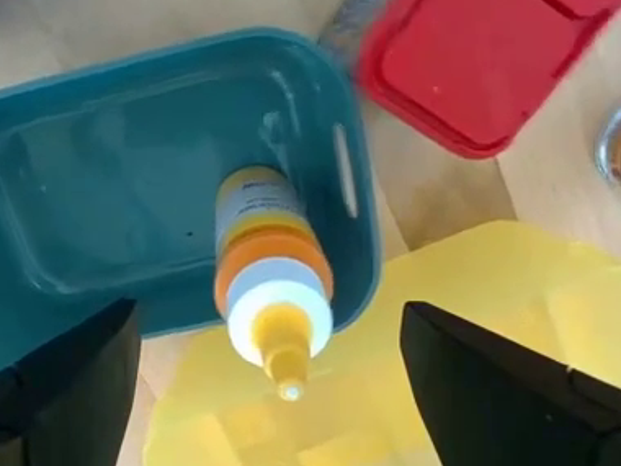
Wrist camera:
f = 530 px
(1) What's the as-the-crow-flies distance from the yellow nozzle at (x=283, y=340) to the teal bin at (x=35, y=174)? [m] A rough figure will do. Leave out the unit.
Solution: 0.14
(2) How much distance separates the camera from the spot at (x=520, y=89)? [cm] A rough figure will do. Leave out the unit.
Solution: 14
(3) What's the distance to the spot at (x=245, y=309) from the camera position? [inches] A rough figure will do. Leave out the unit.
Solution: 5
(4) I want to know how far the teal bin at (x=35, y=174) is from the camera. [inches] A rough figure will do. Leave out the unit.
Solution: 8
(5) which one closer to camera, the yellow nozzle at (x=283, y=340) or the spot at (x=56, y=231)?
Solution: yellow nozzle at (x=283, y=340)
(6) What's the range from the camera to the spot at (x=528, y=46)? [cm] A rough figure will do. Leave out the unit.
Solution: 14
